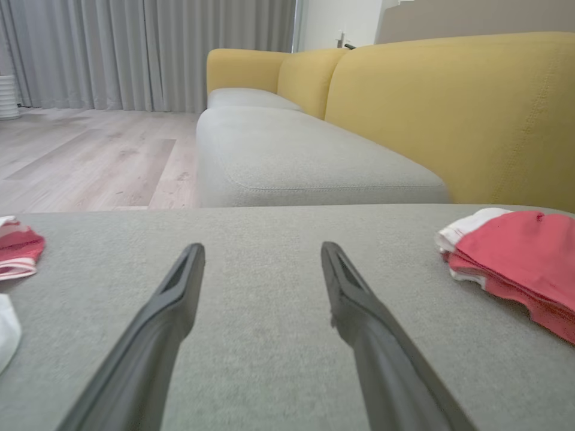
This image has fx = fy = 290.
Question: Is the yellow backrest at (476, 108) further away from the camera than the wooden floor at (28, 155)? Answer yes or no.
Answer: No.

